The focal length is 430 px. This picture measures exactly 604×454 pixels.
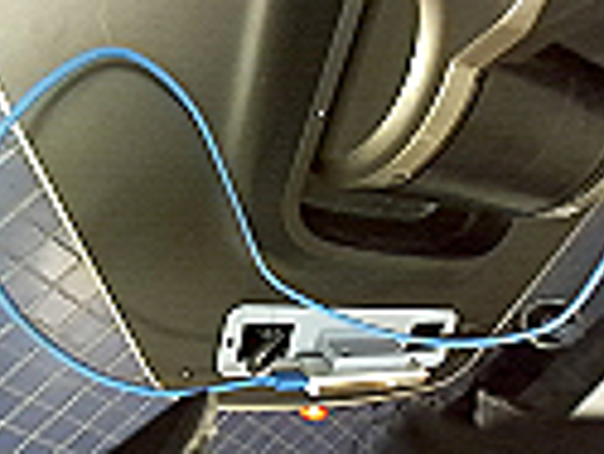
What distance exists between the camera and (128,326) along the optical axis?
253 millimetres

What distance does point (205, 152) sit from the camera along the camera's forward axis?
0.249 m

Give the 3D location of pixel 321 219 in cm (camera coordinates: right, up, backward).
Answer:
(1.3, 0.5, -31.6)

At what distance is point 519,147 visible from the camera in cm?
23.1

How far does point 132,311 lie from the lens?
0.830 feet

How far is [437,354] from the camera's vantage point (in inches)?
15.57

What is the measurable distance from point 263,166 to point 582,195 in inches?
7.77

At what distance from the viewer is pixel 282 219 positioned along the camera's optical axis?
258mm

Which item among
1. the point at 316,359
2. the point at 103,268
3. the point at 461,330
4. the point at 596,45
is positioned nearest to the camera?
the point at 596,45

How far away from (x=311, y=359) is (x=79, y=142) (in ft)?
0.698

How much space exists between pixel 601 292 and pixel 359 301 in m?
1.244

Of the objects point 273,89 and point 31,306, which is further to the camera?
point 31,306

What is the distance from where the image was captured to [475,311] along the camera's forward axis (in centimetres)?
41.8

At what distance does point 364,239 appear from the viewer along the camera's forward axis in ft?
1.047

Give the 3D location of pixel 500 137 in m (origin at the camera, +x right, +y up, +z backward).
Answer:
(0.096, 0.044, -0.221)

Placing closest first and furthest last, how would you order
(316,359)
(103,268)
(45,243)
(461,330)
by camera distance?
(103,268), (316,359), (461,330), (45,243)

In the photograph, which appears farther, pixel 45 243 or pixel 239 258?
pixel 45 243

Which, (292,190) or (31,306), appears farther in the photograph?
(31,306)

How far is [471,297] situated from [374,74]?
263mm

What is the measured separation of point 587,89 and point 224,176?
198mm

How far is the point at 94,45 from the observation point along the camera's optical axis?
207mm

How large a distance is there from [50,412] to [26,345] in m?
0.136

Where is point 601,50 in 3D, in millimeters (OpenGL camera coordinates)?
(125, 74, -192)
